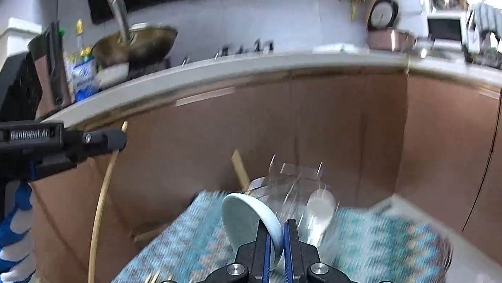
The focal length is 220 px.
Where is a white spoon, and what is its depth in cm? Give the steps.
Position in the image: (320, 212)
Edge pixels: (304, 210), (330, 222)
Span in the image = √((330 − 304)² + (222 − 210)²) = 29 px
True span ≈ 4.1 cm
Distance = focal length × true span / span in the image = 220 × 4.1 / 29 = 31.1 cm
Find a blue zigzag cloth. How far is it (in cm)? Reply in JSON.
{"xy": [379, 247], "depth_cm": 35.8}
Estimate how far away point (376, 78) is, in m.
0.716
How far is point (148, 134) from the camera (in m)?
0.463
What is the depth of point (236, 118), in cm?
55.2
